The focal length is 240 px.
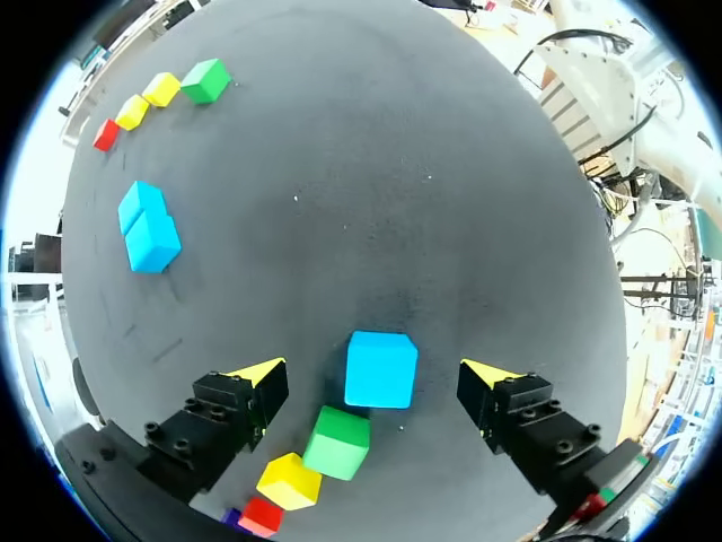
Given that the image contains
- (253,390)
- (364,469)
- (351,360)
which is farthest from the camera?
(364,469)

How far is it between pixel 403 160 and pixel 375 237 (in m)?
0.049

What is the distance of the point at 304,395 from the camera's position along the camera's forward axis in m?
0.124

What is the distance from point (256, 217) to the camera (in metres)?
0.125

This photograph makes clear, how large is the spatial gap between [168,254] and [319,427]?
141mm

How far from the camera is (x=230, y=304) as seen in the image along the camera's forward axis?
0.124 metres

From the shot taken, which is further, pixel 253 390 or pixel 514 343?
pixel 514 343

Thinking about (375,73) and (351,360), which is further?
(375,73)

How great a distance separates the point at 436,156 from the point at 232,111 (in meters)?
0.154

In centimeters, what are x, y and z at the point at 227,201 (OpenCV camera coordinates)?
(-9.1, -4.7, 12.4)

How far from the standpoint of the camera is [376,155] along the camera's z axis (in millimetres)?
126

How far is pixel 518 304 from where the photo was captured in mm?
126

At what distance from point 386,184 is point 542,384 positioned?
0.122 metres

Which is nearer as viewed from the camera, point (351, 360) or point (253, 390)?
point (253, 390)

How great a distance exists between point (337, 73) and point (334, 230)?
4.91 inches

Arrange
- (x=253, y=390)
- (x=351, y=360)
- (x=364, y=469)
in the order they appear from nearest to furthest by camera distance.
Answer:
(x=253, y=390), (x=351, y=360), (x=364, y=469)

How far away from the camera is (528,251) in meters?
0.127

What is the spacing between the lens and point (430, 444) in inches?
4.88

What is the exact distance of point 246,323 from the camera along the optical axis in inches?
4.87

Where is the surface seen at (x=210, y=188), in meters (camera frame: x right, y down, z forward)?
(-0.108, -0.059, 0.124)

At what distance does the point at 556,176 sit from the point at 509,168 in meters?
0.049

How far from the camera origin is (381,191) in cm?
12.6

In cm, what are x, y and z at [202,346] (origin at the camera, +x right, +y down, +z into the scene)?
(-11.2, 4.6, 12.3)
